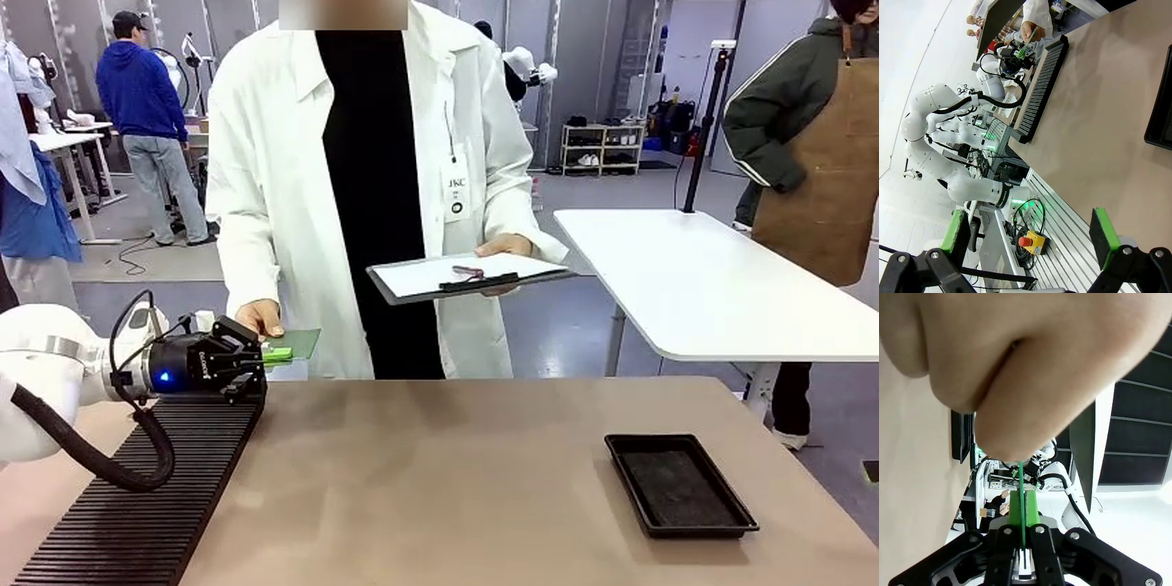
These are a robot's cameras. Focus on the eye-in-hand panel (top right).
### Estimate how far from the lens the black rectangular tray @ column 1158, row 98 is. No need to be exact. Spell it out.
Thirty-two centimetres.

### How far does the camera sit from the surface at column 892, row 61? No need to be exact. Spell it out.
Four hundred twenty centimetres.

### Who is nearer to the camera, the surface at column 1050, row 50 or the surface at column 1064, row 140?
The surface at column 1064, row 140.

